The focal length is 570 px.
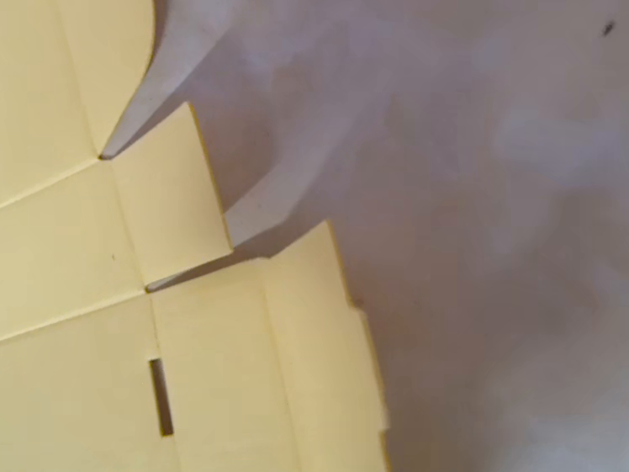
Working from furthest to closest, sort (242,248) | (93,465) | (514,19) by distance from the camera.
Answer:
1. (93,465)
2. (242,248)
3. (514,19)

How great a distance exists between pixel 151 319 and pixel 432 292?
0.262 feet

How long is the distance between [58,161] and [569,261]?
143mm

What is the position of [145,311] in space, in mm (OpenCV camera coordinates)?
(-50, 21, 163)

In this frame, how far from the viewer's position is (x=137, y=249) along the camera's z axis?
161mm

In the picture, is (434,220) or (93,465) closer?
(434,220)

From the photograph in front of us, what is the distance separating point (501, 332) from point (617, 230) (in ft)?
0.10

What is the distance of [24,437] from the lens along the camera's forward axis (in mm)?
185

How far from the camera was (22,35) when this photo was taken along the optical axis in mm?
170

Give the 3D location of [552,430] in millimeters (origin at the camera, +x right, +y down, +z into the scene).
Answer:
(49, 38, 128)

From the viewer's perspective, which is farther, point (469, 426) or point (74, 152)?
point (74, 152)

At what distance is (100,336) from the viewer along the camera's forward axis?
0.556 ft

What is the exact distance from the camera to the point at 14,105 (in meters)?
0.17

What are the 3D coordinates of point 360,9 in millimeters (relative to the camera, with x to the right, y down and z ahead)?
(10, -50, 133)

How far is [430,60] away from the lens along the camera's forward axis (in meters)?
0.13

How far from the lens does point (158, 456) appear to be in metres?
0.17

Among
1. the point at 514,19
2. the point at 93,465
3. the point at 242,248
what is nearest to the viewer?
the point at 514,19

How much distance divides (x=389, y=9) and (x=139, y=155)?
0.255 ft

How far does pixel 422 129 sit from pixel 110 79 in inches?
3.59

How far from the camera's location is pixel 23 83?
0.17 m

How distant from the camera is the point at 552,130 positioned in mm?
122
